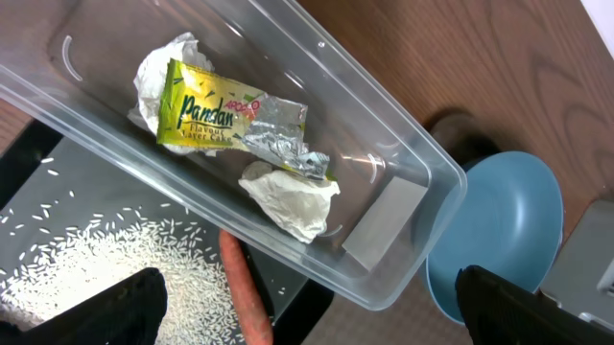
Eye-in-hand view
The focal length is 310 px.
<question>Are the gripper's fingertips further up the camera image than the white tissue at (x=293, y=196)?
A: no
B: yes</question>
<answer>A</answer>
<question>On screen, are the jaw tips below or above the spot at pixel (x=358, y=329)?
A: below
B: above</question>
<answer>B</answer>
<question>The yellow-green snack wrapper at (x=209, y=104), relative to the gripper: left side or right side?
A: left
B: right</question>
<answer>A</answer>
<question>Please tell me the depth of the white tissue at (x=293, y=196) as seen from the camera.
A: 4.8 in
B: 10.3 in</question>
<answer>B</answer>
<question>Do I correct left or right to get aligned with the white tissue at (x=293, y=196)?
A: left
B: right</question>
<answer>A</answer>
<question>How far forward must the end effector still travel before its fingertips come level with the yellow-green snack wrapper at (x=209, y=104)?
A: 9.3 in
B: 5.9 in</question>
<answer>B</answer>
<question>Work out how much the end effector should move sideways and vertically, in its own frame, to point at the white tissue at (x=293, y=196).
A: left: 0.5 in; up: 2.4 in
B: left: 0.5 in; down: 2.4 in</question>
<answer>B</answer>
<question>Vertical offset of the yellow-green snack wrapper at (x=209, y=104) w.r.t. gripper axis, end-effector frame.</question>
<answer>Up: 0.7 in</answer>
